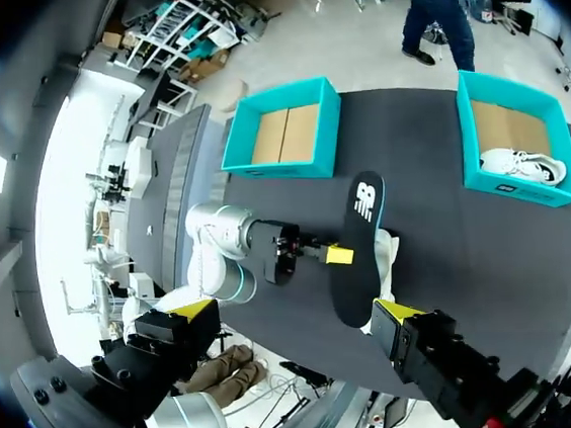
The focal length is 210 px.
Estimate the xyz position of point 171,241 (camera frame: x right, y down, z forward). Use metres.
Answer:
(-0.720, 0.163, 1.199)

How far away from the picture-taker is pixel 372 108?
0.584 meters

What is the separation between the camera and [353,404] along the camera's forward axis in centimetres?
64.2

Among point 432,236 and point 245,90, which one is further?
point 245,90

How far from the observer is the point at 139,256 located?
5.284 feet

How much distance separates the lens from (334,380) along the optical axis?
0.928 meters

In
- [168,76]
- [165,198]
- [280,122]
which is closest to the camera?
[280,122]

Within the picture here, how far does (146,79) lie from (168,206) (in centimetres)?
371.9

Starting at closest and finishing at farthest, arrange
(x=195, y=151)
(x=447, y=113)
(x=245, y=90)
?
(x=447, y=113), (x=195, y=151), (x=245, y=90)

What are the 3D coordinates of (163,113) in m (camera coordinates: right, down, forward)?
(-2.624, -2.165, 3.651)

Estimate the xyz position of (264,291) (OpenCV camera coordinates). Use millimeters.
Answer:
(-78, 283, 738)

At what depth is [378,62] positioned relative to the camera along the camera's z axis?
1364 millimetres

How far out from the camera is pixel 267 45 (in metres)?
2.212

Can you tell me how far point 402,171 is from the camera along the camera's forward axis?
0.520 m

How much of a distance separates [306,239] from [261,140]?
0.593 meters

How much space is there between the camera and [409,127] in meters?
0.511

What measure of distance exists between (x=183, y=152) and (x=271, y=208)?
0.891 metres

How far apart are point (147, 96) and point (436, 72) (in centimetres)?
400.8

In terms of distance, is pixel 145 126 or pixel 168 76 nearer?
pixel 168 76

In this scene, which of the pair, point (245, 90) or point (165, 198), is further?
point (245, 90)

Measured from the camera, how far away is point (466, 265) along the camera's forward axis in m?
0.390

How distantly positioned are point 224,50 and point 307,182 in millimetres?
3441

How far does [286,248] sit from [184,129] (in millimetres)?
1388
